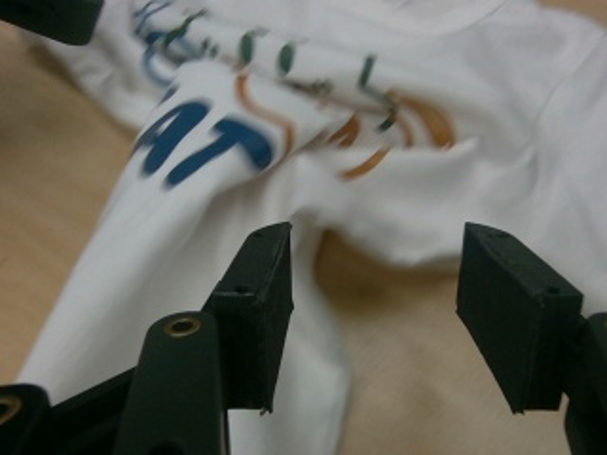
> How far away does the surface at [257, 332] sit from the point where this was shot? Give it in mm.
The depth is 71 millimetres.
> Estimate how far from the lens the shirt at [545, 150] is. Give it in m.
It's 0.176 metres away.
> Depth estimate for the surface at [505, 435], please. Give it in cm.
I'd estimate 12.5 centimetres.
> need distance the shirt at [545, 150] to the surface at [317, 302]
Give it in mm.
I'd say 123 millimetres.
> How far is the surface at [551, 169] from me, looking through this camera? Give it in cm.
The surface at [551, 169] sits about 17.2 centimetres away.
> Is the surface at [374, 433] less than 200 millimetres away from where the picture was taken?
yes
